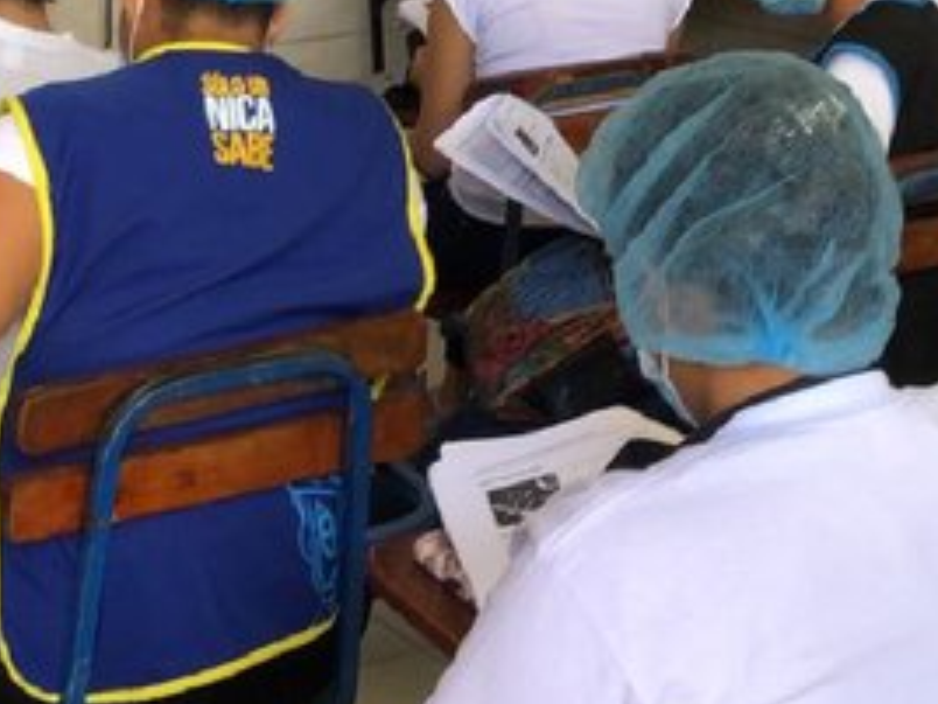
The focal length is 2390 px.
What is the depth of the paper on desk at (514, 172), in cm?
289.5
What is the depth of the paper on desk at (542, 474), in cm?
201.4
